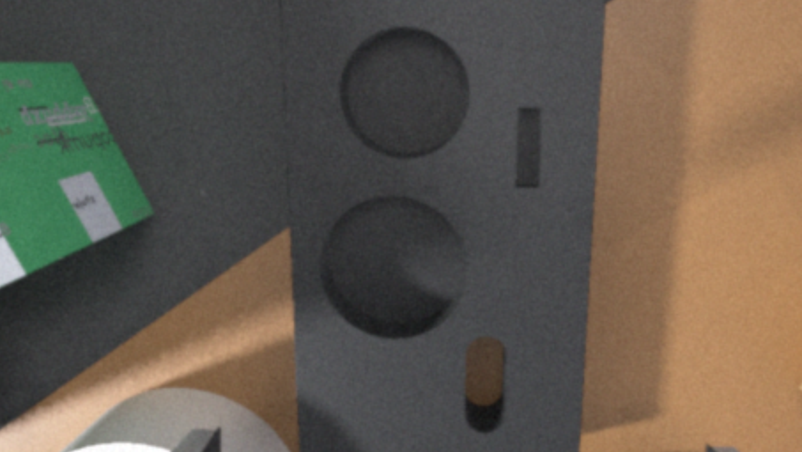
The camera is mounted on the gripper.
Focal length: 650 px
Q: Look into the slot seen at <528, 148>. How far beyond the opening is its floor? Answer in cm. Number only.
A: 0.6
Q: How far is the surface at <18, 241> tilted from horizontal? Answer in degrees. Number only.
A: 89
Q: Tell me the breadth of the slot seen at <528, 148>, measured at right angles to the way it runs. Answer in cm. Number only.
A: 0.7
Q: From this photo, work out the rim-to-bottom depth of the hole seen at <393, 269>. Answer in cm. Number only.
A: 1.3
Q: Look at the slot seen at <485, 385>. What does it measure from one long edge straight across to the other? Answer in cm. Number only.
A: 1.2
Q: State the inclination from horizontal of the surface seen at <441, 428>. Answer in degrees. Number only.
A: 0
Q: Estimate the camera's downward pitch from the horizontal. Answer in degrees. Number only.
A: 75
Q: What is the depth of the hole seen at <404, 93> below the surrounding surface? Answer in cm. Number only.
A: 1.3
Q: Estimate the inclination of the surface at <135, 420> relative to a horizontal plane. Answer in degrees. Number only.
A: 89
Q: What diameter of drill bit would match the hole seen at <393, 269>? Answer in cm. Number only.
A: 4.4
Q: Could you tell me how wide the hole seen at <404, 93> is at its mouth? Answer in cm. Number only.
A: 3.6
